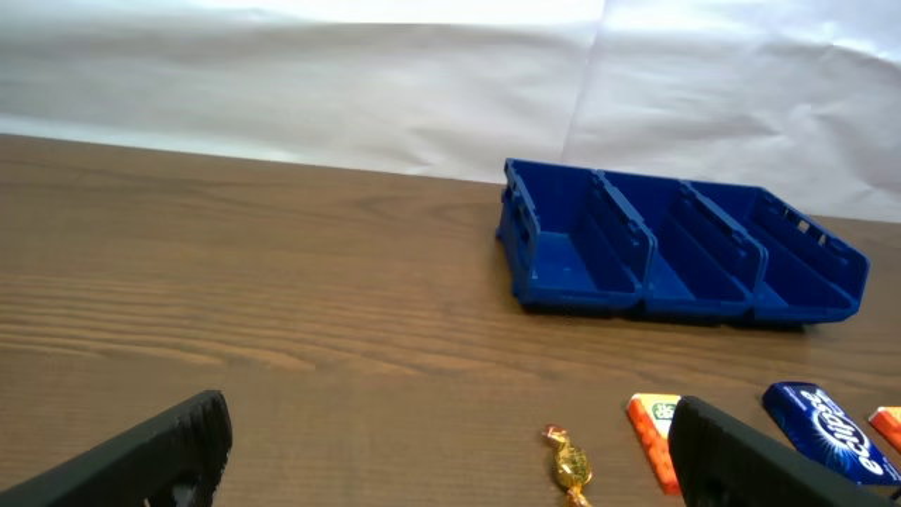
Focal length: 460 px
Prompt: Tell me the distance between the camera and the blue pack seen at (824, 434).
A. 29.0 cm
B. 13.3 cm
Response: A. 29.0 cm

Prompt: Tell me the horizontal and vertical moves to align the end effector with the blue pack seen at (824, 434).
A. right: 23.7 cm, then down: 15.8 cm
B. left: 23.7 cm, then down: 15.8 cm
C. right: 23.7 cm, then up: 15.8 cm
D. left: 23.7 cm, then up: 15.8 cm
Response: A. right: 23.7 cm, then down: 15.8 cm

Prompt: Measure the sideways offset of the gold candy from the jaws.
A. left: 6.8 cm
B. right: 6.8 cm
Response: B. right: 6.8 cm

